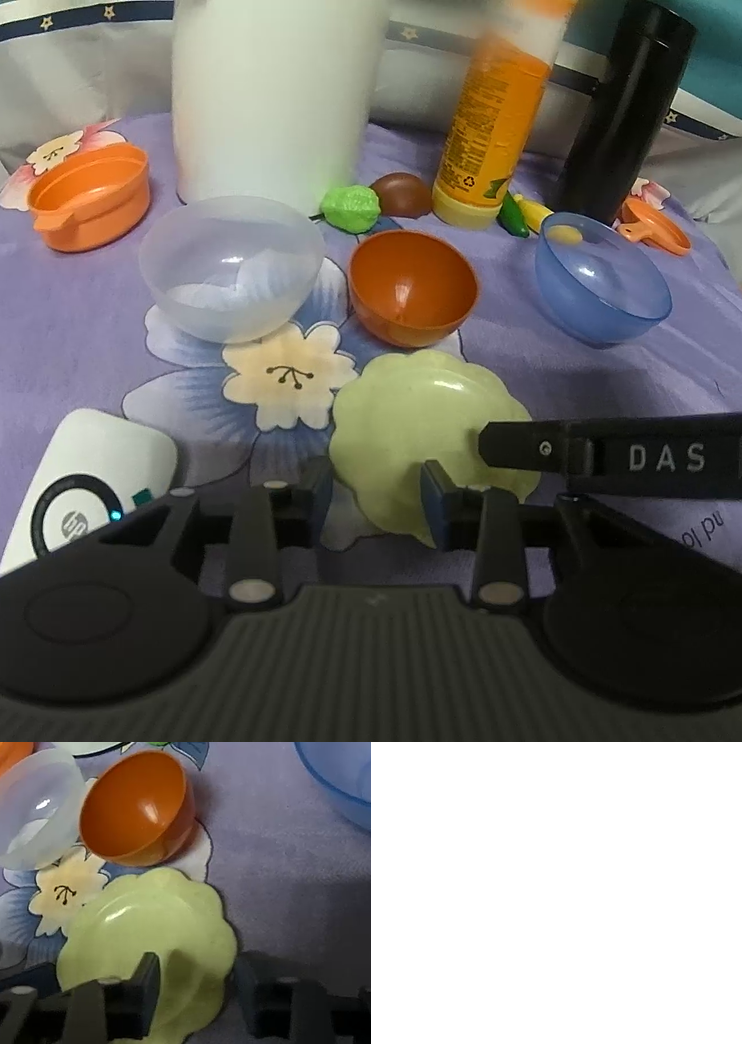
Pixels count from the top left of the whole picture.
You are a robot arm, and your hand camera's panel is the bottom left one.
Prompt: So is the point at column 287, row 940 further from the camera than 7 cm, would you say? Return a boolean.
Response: True

